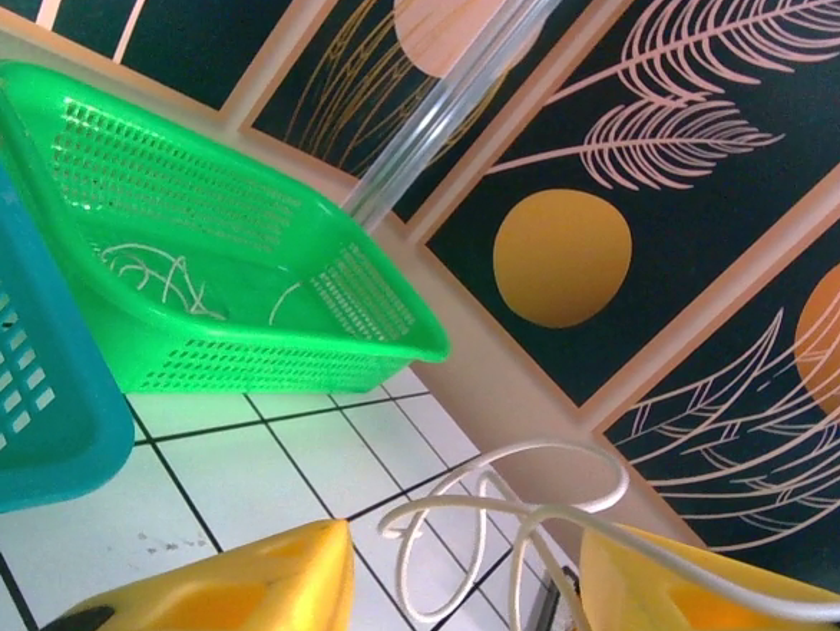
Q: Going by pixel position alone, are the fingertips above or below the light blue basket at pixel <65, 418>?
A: In the photo, the fingertips are below the light blue basket at pixel <65, 418>.
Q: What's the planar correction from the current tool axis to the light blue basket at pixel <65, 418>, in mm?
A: Move 148 mm to the left and 46 mm down.
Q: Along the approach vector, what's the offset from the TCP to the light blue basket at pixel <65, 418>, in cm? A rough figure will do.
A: It's 11 cm.
